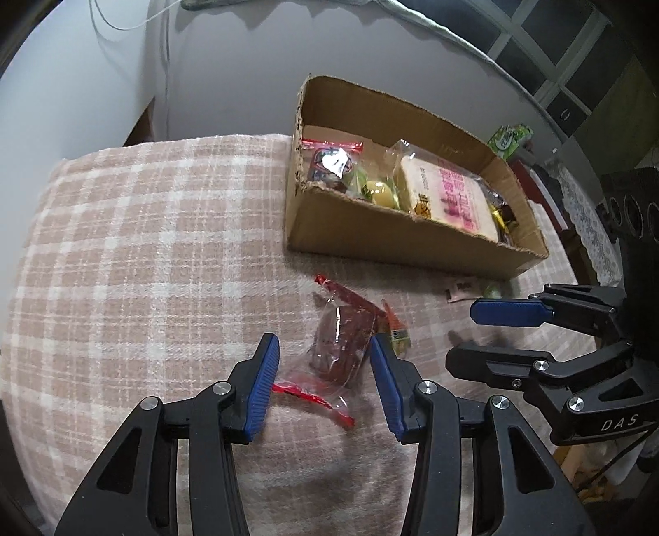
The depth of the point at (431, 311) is 18.5 cm.
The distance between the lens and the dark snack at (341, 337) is 12.6 cm.
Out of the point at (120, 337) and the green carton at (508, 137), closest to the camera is the point at (120, 337).
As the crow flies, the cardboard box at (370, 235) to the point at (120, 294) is 16.5 cm.
